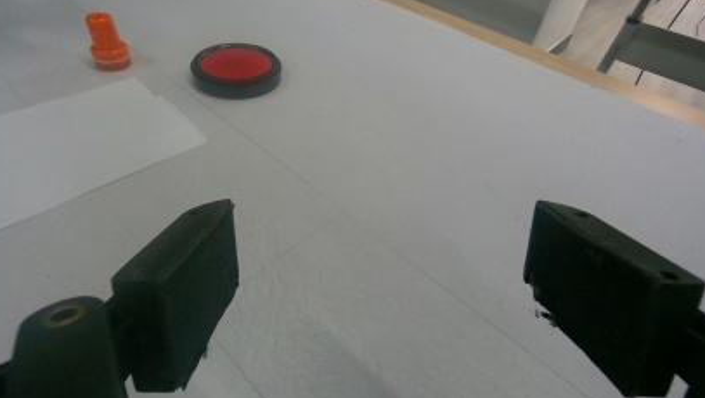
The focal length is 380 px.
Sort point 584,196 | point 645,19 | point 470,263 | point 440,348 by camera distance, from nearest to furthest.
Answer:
point 440,348 → point 470,263 → point 584,196 → point 645,19

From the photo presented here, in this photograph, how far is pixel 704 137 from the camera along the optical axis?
1.016ft

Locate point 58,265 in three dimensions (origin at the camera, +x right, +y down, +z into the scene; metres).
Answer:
(-0.135, 0.031, 0.169)

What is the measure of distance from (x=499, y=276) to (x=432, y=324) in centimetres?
4.8

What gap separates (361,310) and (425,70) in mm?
251

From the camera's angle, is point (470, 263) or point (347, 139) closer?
point (470, 263)

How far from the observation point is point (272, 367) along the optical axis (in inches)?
5.83

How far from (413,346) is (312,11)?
1.244 feet

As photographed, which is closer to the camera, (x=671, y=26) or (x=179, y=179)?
(x=179, y=179)

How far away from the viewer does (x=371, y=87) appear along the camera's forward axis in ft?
1.02

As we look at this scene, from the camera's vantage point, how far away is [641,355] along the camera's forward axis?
0.07 meters

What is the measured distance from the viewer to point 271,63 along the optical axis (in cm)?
29.9

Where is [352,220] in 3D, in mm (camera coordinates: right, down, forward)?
(0, 12, 207)

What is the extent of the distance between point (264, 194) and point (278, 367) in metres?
0.10

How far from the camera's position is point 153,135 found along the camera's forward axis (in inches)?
9.45

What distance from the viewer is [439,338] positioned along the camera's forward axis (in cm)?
16.4

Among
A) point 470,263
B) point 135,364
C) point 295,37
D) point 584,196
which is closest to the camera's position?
point 135,364

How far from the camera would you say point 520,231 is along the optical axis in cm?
21.5

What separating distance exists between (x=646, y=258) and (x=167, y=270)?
0.282 feet

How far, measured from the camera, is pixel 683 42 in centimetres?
126.6

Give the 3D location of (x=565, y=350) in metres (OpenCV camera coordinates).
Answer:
(0.094, 0.067, 0.166)

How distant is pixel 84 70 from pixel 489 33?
0.44m

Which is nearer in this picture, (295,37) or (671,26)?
(295,37)
